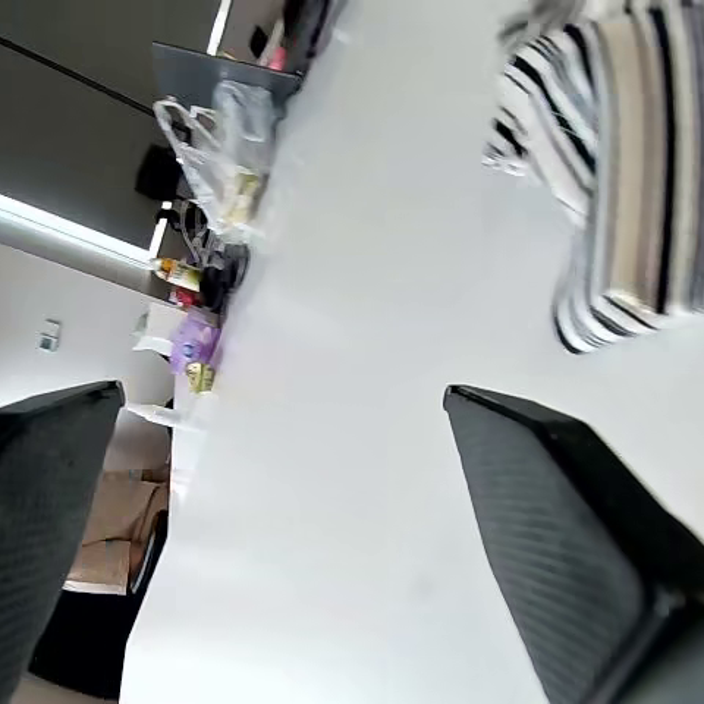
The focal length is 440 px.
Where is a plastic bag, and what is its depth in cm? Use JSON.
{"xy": [226, 160], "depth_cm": 82.4}
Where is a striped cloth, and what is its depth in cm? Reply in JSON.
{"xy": [631, 110], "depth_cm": 13.3}
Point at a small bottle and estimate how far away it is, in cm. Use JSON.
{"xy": [181, 275], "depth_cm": 109.2}
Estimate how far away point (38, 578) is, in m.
0.069
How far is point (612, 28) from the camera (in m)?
0.142
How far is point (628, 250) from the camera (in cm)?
12.5
